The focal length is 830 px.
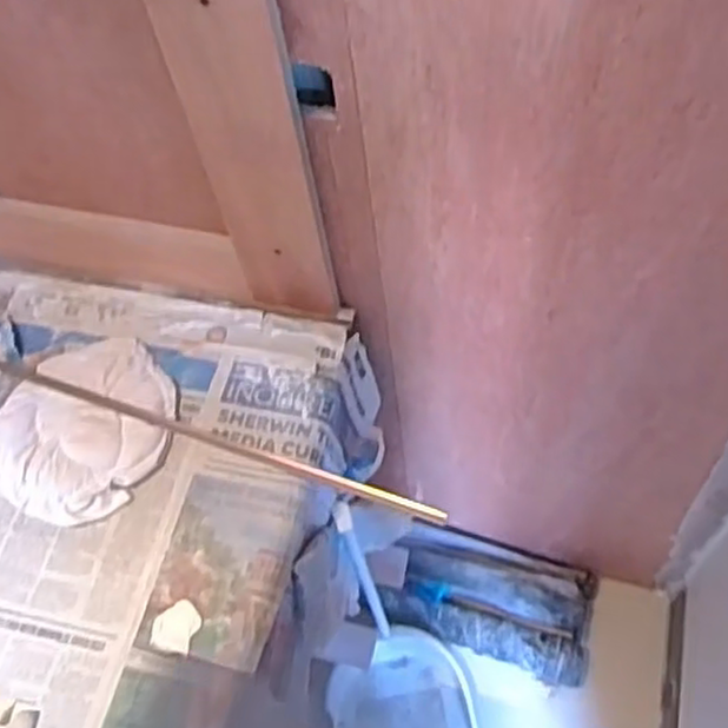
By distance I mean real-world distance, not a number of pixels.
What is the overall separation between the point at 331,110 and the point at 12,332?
517 millimetres

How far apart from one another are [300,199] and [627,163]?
0.316 metres

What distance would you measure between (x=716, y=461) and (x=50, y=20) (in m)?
0.902

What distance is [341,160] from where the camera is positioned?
754mm

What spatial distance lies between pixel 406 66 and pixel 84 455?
53.3 centimetres

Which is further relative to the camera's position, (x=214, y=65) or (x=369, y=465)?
(x=369, y=465)

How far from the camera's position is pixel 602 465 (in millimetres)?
1185

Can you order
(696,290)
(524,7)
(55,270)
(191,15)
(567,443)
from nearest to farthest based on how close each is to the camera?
(524,7) < (191,15) < (696,290) < (55,270) < (567,443)

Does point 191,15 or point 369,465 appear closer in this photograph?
point 191,15

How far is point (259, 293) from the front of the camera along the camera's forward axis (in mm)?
970

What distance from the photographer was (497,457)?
1.250m

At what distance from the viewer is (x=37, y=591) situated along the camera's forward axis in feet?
2.795

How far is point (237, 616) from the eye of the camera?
32.41 inches

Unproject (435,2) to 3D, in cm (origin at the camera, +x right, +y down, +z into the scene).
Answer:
(5.1, -25.9, 56.6)

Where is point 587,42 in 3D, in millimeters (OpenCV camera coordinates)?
(158, -227, 558)

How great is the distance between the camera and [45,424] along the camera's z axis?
925mm

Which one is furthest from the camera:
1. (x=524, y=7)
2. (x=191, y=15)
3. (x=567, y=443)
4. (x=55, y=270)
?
(x=567, y=443)

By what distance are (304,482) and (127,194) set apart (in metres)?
0.364

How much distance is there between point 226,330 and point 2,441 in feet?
0.860

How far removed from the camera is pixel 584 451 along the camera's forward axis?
1.165 m

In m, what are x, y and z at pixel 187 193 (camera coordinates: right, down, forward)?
(-0.179, -0.178, 0.846)

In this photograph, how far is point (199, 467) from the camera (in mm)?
900

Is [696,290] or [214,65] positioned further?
[696,290]
